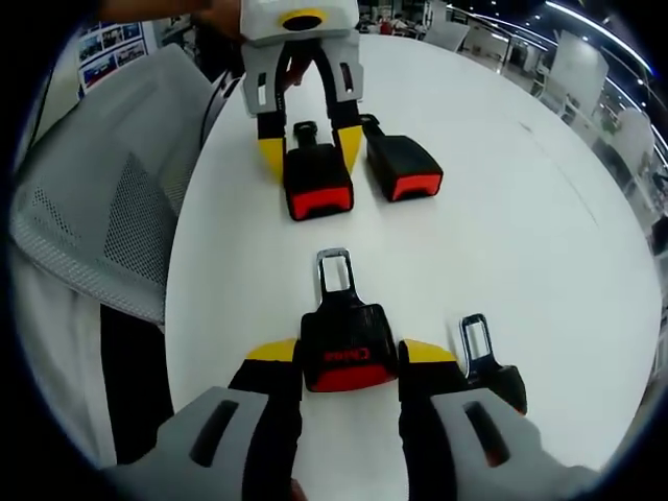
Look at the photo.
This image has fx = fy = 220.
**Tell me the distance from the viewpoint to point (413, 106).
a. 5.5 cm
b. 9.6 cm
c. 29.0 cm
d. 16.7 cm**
c

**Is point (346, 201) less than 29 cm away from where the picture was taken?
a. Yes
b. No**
a

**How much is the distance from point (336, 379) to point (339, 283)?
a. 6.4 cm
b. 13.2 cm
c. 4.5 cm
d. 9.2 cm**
a

